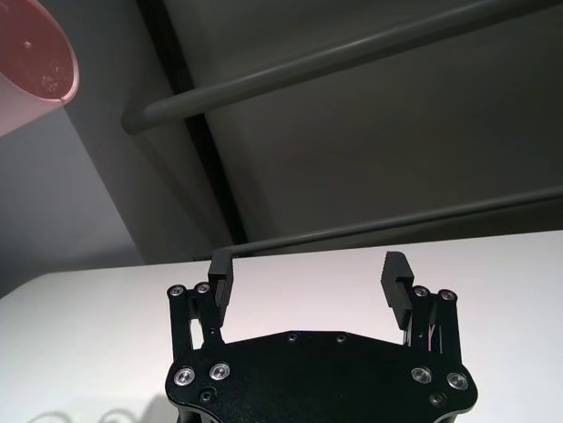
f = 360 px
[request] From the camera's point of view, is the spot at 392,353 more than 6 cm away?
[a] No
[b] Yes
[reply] b
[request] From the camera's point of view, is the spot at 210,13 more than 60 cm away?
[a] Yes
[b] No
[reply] a
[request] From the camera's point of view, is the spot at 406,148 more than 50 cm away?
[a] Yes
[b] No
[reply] a
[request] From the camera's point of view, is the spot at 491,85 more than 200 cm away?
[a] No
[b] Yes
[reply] a
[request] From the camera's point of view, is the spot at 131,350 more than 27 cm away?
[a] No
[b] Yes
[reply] b
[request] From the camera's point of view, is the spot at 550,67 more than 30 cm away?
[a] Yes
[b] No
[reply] a
